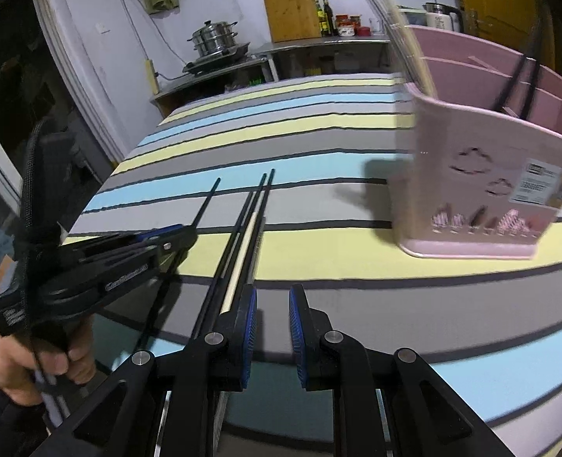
(1) Tell me the distance from the camera to pixel x=111, y=131. In millimeters, please. A rough figure will do. Use a full sentence.
Solution: From the lens, pixel x=111, y=131 is about 981 mm away.
(2) Can you tell me whether pixel x=267, y=352 or pixel x=255, y=192 is closer to the camera? Use a full sentence.
Solution: Between pixel x=267, y=352 and pixel x=255, y=192, the one that comes first in depth is pixel x=267, y=352.
(3) Please tell me the depth of pixel x=291, y=375 as seen from the camera. In millimeters, please. A rough figure will do. Use a full sentence.
Solution: The range from the camera to pixel x=291, y=375 is 122 mm.
